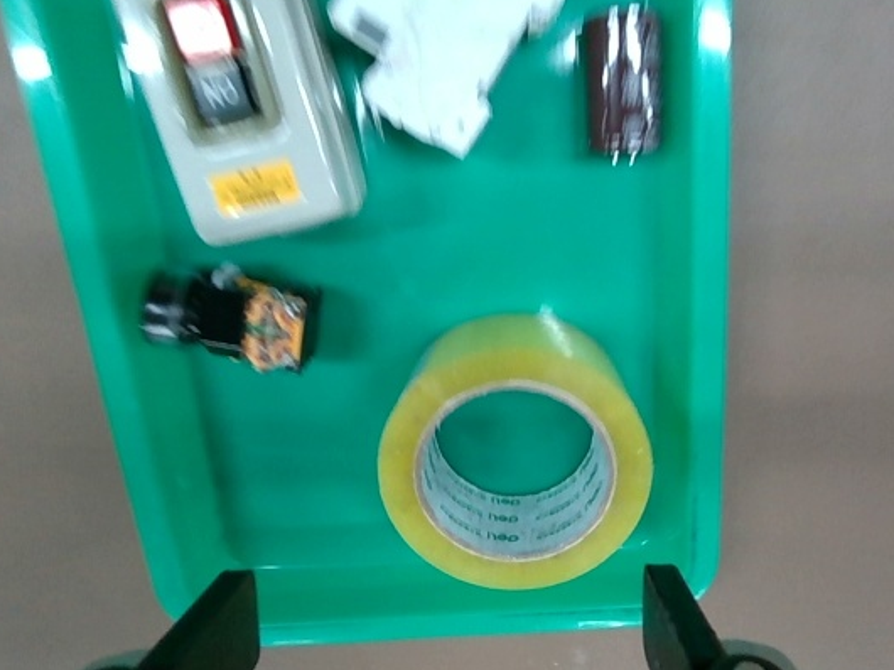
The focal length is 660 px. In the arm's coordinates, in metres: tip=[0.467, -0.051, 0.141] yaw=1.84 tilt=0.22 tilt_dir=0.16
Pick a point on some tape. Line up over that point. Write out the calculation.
Tape: pixel (486, 537)
Going straight down, the gripper lands at: (478, 374)
Gap right in the picture ≈ 0.003 m
Gap up in the picture ≈ -0.062 m
Picture right, in the arm's axes = (cos(yaw), sin(yaw)) = (cos(1.84), sin(1.84)) = (-0.266, 0.964)
Picture up, in the arm's axes = (-sin(yaw), cos(yaw)) = (-0.964, -0.266)
Move = gap right * picture right + gap up * picture up = 0.003 * (-0.266, 0.964) + (-0.062) * (-0.964, -0.266) = (0.059, 0.019) m
New position = tip + move = (0.467, -0.051) + (0.059, 0.019) = (0.526, -0.032) m
Length of the move = sqrt(0.059^2 + 0.019^2) = 0.062 m
Lined up before the move (within 0.02 m)? 0.062 >= 0.02, so no
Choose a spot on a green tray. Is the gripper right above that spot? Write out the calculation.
Green tray: pixel (250, 470)
Going straight down, the gripper lands at: (478, 374)
Gap right in the picture ≈ -0.113 m
Gap up in the picture ≈ -0.048 m
Picture right, in the arm's axes = (cos(yaw), sin(yaw)) = (cos(1.84), sin(1.84)) = (-0.266, 0.964)
Picture up, in the arm's axes = (-sin(yaw), cos(yaw)) = (-0.964, -0.266)
Move = gap right * picture right + gap up * picture up = -0.113 * (-0.266, 0.964) + (-0.048) * (-0.964, -0.266) = (0.076, -0.096) m
New position = tip + move = (0.467, -0.051) + (0.076, -0.096) = (0.543, -0.147) m
Length of the move = sqrt(0.076^2 + (-0.096)^2) = 0.122 m
Lined up (within 0.02 m)? 0.122 >= 0.02, so no
